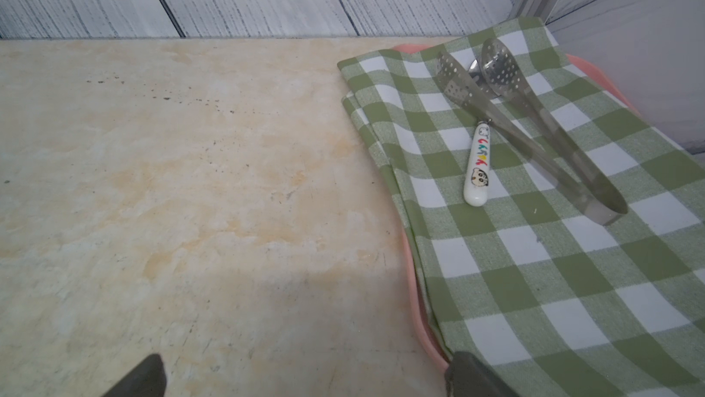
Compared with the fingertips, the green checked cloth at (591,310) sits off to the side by 6 in to the right.
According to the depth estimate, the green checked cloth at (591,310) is 6 in from the camera.
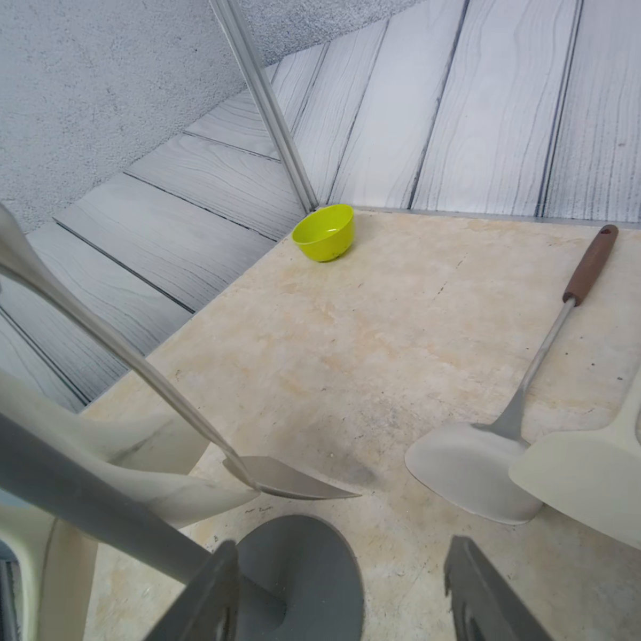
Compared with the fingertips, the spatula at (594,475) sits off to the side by 6 in to the right.
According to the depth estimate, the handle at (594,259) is 15 in from the camera.
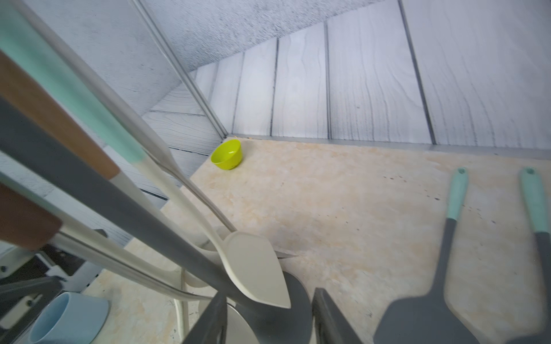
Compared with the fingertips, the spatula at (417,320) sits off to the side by 7 in to the right.
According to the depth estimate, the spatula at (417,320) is 9 in from the camera.
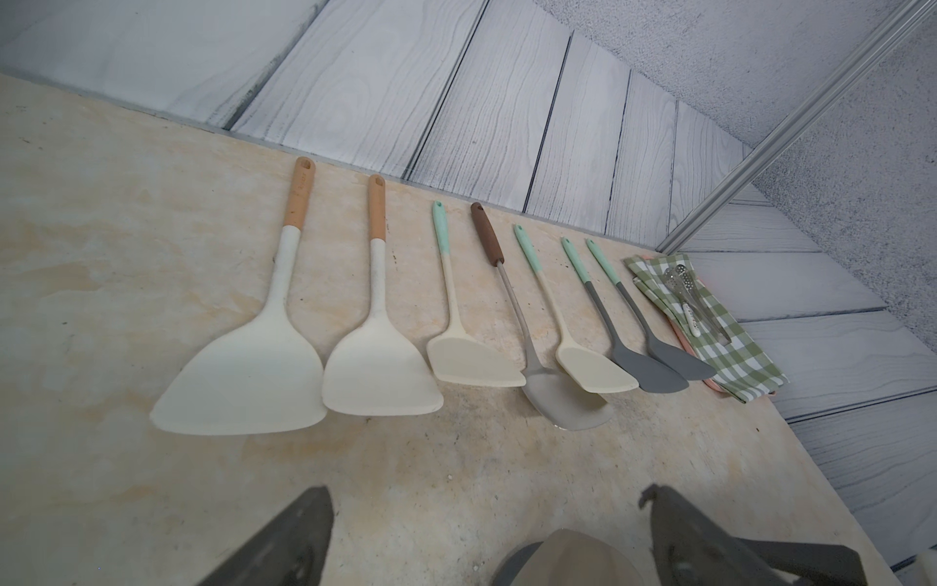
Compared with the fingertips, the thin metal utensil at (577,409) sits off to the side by 4 in to the right.
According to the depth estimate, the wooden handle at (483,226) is 19 in from the camera.
